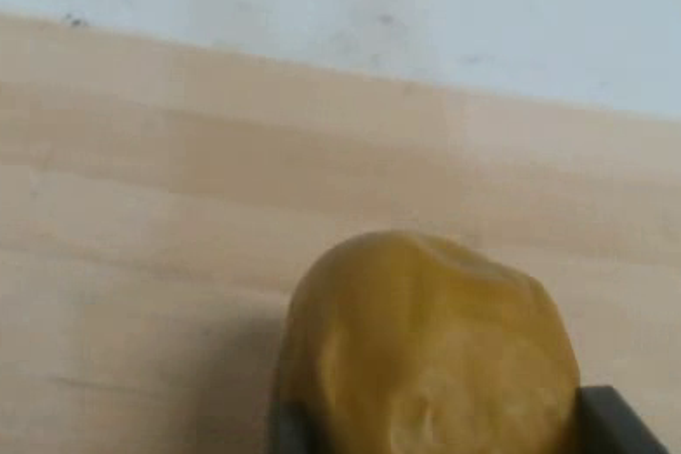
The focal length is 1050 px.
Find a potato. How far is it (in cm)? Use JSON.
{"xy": [428, 355], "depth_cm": 17.0}
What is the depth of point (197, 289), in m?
0.27
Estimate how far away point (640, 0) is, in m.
0.34
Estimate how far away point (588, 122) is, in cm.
30.6
